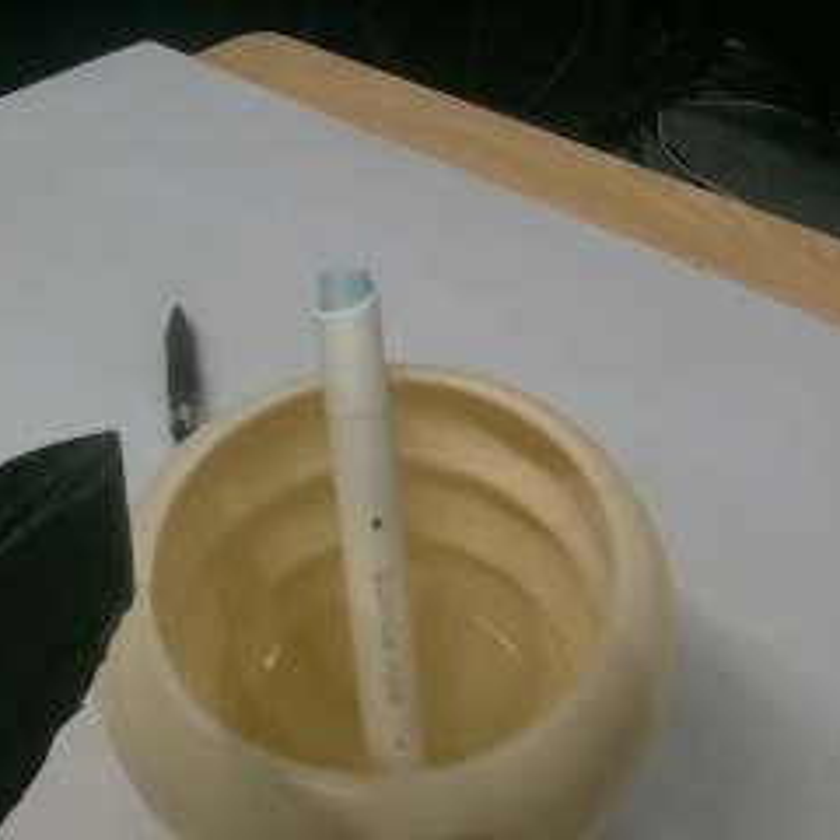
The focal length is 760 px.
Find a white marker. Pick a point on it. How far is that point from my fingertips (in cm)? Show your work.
Where the fingertips would meet: pixel (482, 464), depth ≈ 11.2 cm
White marker: pixel (348, 320), depth ≈ 14.0 cm
Ahead = object depth − fingertip depth = 14.0 − 11.2 = 2.8 cm
Right of the fingertips ≈ -2.3 cm
Down from the fingertips ≈ -2.5 cm
Distance = √(ahead² + right² + down²) = √(2.8² + (-2.3)² + (-2.5)²) = 4.4 cm
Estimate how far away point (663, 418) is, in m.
0.280
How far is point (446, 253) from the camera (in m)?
0.348
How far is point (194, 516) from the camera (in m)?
0.141
